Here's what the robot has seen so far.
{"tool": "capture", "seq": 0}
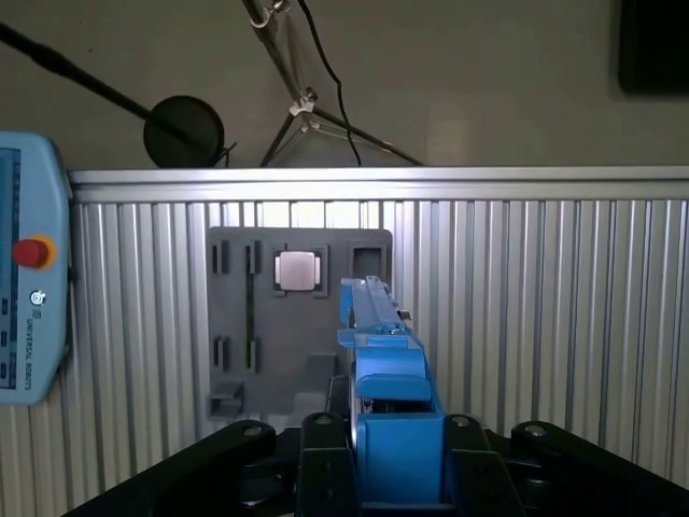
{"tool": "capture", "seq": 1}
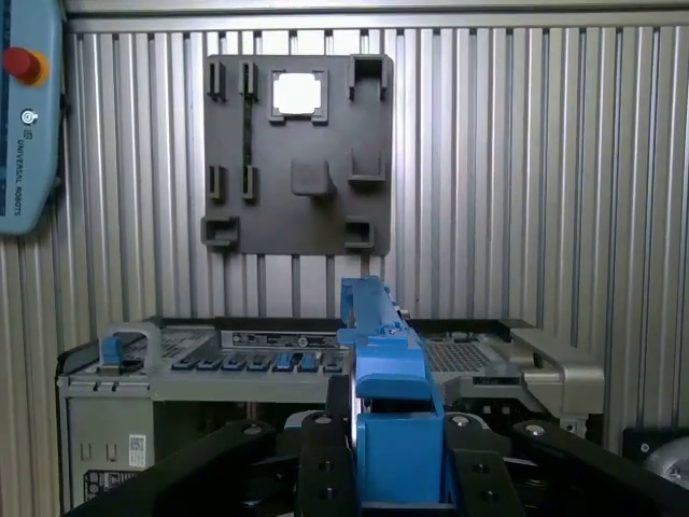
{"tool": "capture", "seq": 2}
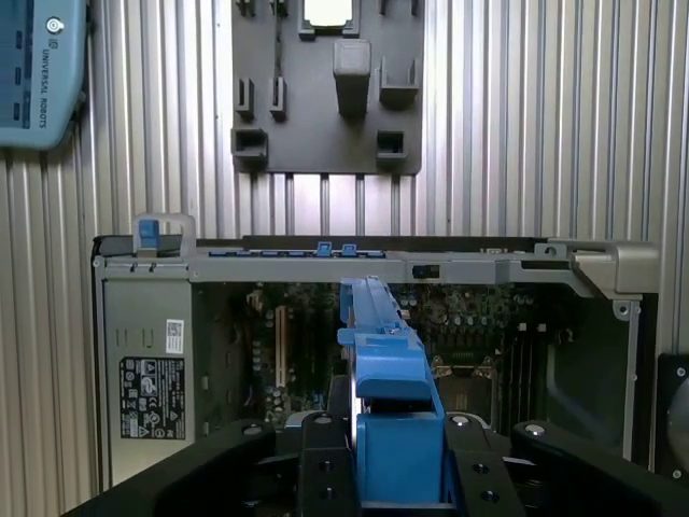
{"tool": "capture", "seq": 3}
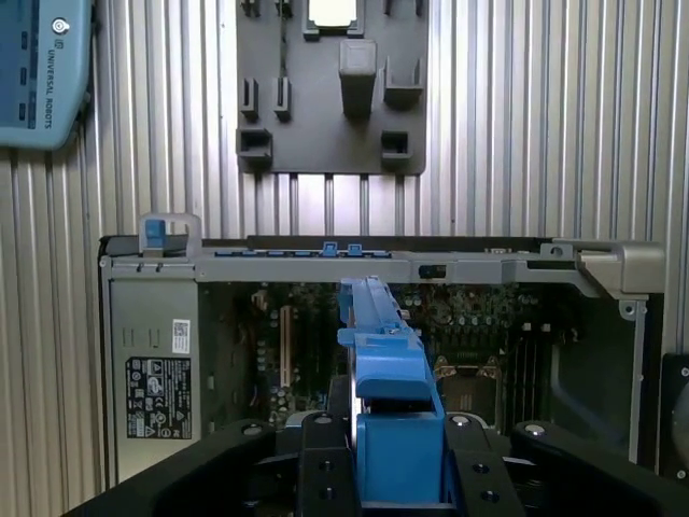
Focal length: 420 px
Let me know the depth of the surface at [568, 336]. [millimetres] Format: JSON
{"result_mm": 423}
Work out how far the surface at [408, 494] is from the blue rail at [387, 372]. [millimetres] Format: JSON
{"result_mm": 27}
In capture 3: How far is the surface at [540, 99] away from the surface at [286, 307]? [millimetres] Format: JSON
{"result_mm": 359}
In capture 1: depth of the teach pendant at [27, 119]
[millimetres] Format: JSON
{"result_mm": 438}
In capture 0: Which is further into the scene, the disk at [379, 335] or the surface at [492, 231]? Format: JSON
{"result": "surface at [492, 231]"}
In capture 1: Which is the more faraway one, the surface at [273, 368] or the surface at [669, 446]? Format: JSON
{"result": "surface at [669, 446]"}
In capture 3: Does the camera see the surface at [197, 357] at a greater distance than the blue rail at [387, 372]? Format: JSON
{"result": true}
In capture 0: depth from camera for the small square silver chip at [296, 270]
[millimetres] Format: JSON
{"result_mm": 461}
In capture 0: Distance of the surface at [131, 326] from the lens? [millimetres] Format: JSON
{"result_mm": 491}
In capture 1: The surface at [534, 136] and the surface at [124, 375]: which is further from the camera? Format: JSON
{"result": "surface at [534, 136]"}
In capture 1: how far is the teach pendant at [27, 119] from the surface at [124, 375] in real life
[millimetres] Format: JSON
{"result_mm": 310}
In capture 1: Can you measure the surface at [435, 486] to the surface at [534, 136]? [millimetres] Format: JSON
{"result_mm": 459}
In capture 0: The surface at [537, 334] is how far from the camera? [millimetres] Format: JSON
{"result_mm": 484}
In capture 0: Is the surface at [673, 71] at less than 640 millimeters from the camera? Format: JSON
{"result": false}
